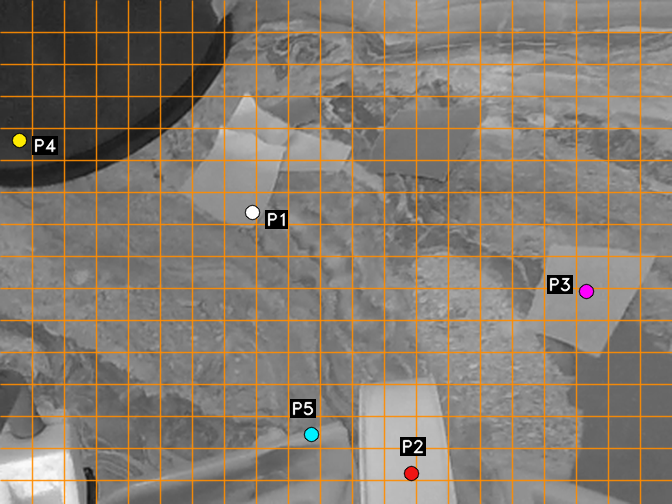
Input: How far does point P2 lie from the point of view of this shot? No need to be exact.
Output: around 154 millimetres
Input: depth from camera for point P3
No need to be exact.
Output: around 301 millimetres
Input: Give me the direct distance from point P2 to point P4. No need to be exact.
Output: around 392 millimetres
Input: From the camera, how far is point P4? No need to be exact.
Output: around 450 millimetres
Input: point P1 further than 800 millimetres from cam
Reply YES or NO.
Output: NO
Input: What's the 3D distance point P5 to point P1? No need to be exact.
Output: around 151 millimetres
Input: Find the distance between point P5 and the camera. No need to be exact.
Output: around 303 millimetres
